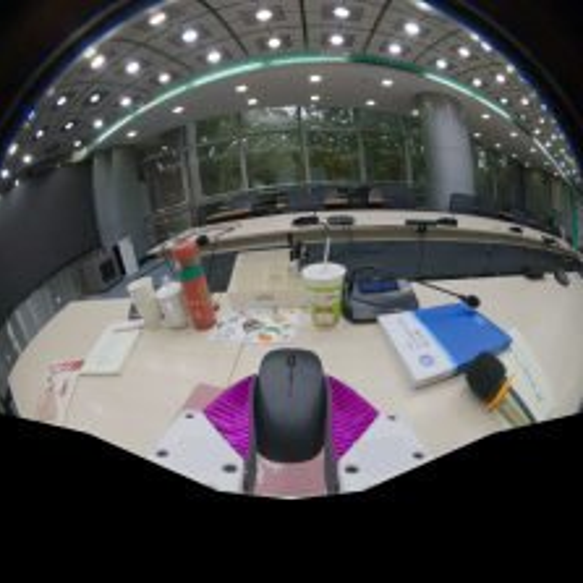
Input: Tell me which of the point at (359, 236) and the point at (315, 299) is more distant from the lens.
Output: the point at (359, 236)
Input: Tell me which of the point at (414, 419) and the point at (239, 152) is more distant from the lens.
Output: the point at (239, 152)
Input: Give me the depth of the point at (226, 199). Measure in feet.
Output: 15.8 feet
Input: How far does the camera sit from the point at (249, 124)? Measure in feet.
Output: 13.3 feet
